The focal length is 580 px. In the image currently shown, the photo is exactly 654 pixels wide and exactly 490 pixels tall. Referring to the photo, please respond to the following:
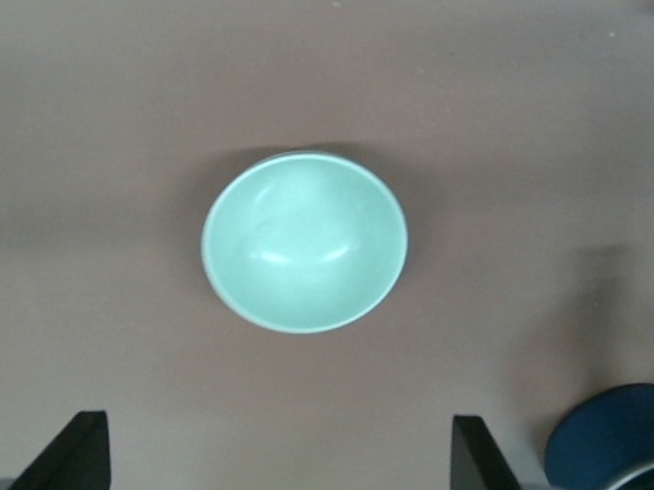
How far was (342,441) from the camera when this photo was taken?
55.2 centimetres

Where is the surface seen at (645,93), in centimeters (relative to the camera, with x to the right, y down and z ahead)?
(22.8, -10.8, 40.9)

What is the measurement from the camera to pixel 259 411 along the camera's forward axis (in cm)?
52.6

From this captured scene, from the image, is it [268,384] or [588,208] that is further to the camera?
[268,384]

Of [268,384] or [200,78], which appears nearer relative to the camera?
[200,78]

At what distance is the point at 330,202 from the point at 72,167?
183 millimetres

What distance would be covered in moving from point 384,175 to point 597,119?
0.522 feet

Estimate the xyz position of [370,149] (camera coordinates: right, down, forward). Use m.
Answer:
(0.031, -0.069, 0.416)

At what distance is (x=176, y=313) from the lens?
1.542 feet

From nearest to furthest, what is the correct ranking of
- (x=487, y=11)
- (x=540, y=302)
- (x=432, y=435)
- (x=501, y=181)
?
(x=487, y=11)
(x=501, y=181)
(x=540, y=302)
(x=432, y=435)

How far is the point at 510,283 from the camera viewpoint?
0.48 metres

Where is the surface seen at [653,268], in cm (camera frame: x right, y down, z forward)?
(27.0, 1.9, 48.2)

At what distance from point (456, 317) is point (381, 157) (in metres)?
0.16

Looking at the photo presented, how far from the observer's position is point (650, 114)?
417mm

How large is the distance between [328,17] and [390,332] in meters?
0.26

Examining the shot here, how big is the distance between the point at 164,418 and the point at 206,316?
117mm

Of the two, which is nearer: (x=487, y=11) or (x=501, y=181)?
(x=487, y=11)

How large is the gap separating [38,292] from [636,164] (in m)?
0.47

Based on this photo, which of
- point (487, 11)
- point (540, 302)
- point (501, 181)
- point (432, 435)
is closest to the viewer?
point (487, 11)

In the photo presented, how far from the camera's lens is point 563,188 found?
44.1 cm

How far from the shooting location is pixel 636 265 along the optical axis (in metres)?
0.48

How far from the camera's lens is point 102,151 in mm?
400

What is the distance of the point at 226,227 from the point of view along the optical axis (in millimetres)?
410
